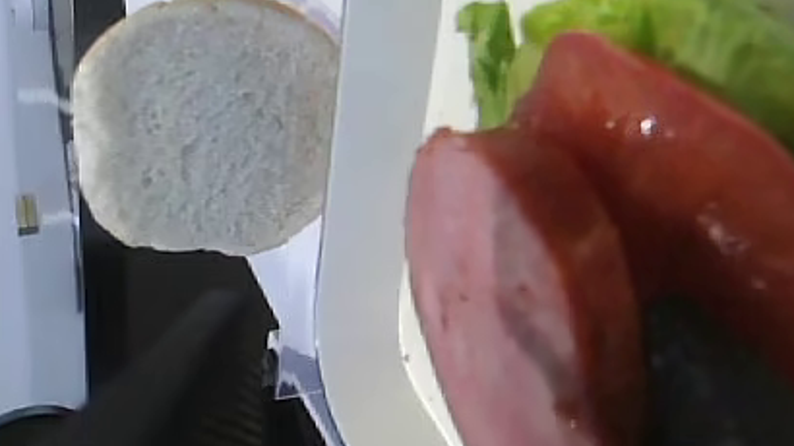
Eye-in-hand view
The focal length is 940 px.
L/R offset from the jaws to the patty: Right by 0.9 cm.
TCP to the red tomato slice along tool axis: 1.0 cm.
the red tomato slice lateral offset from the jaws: Right by 3.3 cm.
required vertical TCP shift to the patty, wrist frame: Up by 0.2 cm.
